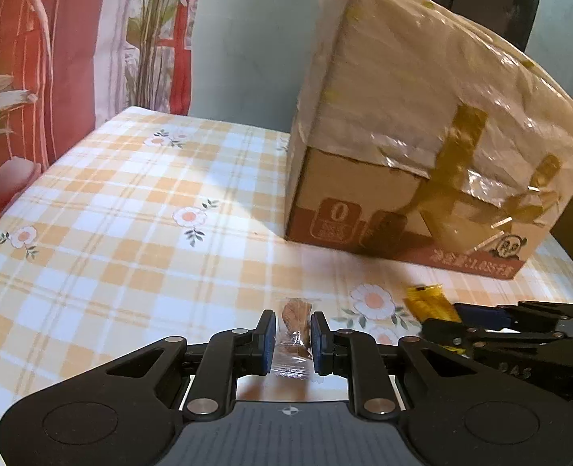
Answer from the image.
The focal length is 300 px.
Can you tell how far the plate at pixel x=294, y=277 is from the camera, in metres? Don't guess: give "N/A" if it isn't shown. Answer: N/A
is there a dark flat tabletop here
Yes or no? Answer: no
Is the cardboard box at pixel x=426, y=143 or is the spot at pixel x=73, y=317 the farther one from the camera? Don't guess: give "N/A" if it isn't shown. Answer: cardboard box at pixel x=426, y=143
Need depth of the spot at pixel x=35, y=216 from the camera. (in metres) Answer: 0.216
